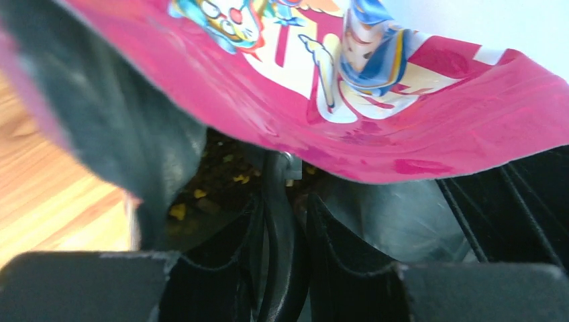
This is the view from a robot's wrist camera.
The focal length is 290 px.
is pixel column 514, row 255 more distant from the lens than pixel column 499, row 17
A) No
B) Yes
A)
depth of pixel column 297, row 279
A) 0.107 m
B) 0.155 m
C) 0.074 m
A)
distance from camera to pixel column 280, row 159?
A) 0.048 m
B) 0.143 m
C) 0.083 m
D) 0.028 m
B)
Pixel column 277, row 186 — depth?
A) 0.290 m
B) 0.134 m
B)
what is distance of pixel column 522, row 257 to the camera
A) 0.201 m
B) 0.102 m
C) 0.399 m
B)
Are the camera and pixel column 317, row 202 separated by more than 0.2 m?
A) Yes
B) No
B)
